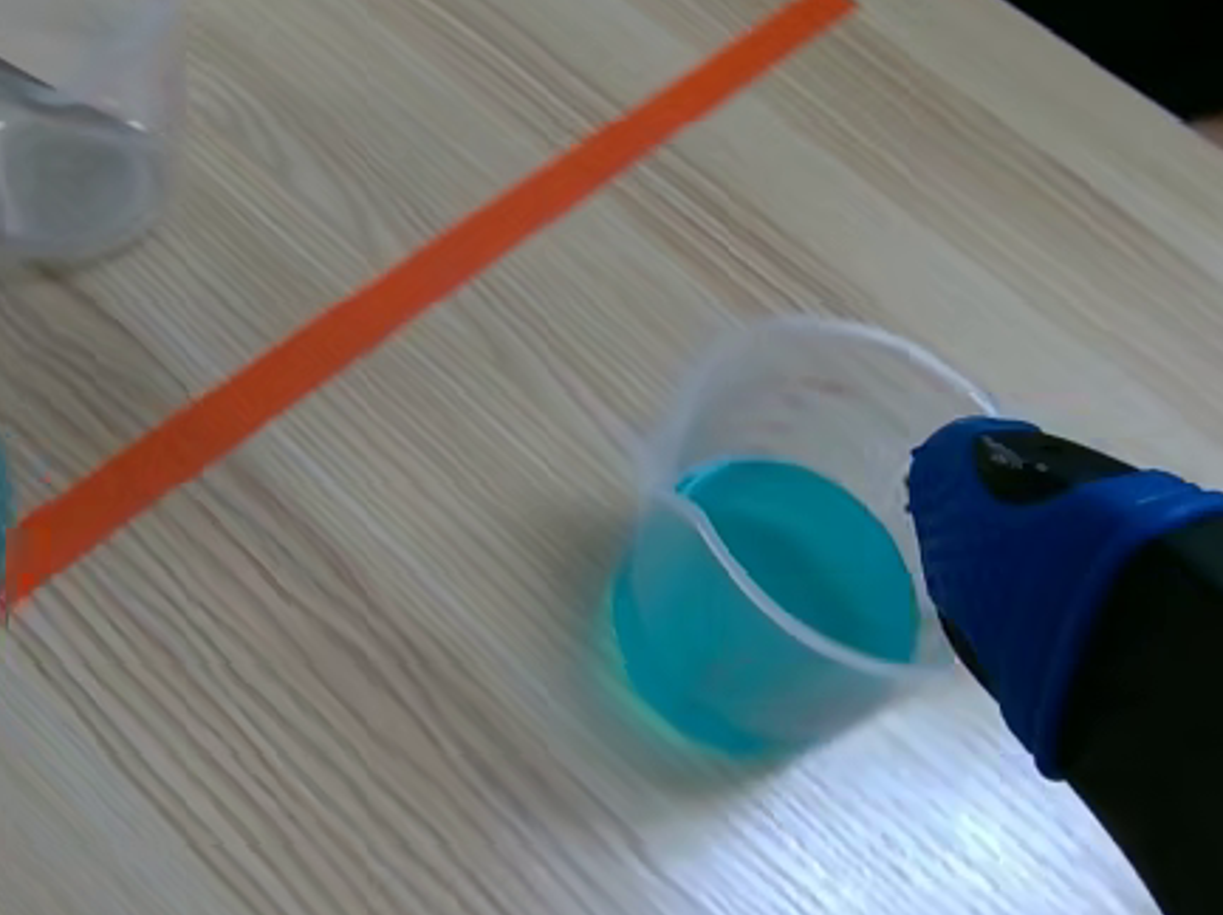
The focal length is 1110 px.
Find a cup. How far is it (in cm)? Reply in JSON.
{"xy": [769, 608], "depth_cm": 22.5}
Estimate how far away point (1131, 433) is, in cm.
38.8
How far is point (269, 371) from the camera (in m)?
0.337
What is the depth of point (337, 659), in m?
0.296
